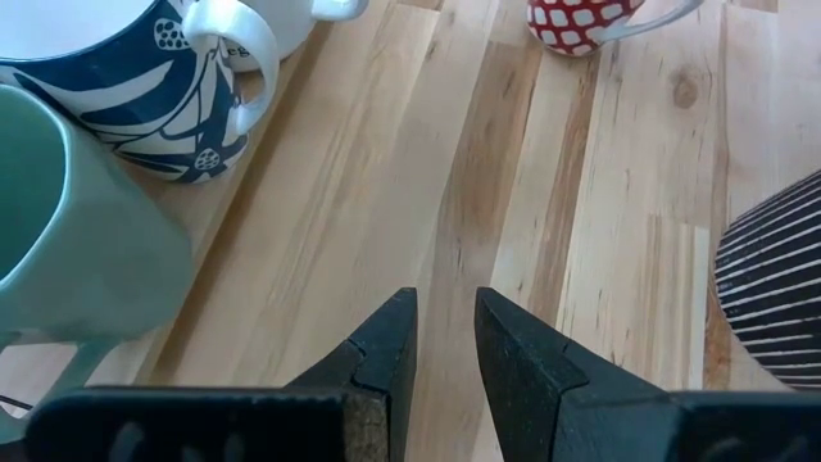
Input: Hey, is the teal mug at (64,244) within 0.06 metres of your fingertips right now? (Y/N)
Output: N
